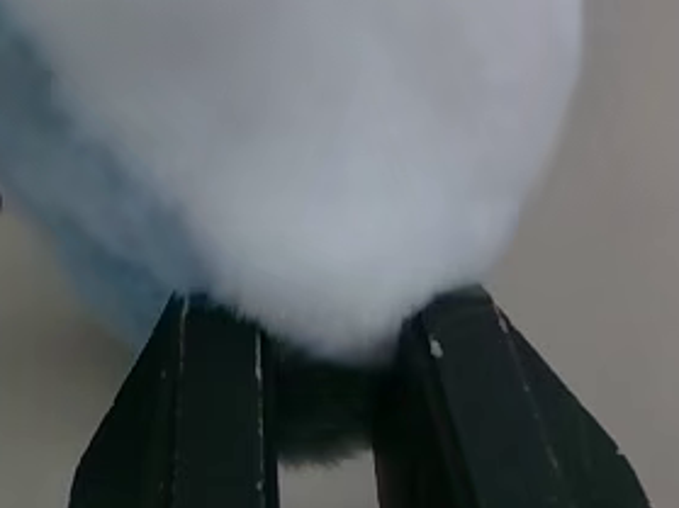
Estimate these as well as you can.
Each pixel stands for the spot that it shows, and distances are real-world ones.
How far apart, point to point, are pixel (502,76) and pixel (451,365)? 2.9cm.
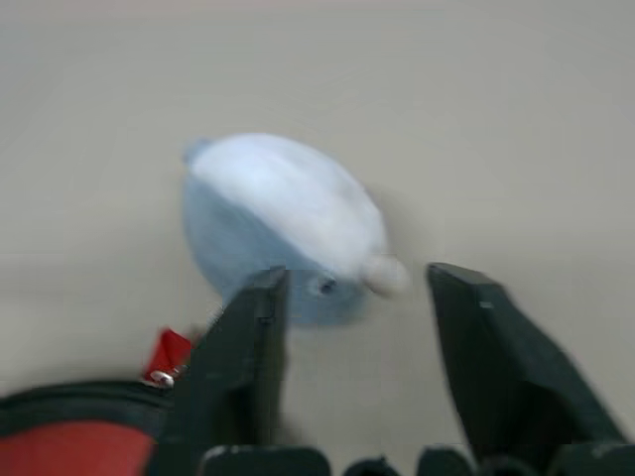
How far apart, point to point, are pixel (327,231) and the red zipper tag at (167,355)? 7.9cm.
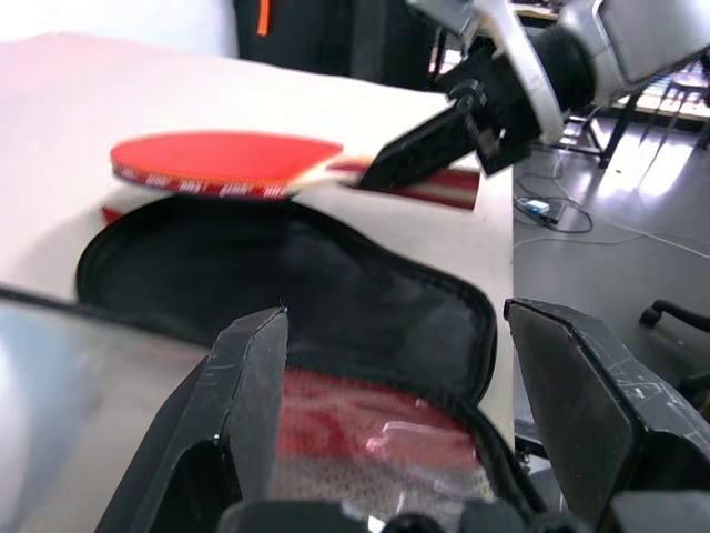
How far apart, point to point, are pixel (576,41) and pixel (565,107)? 3.2cm.
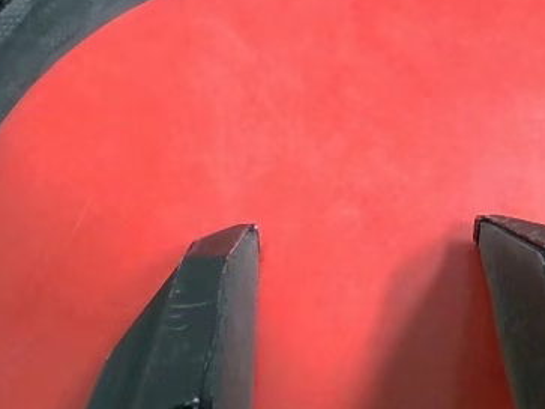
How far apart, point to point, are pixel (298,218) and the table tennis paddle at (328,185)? 0.9cm.
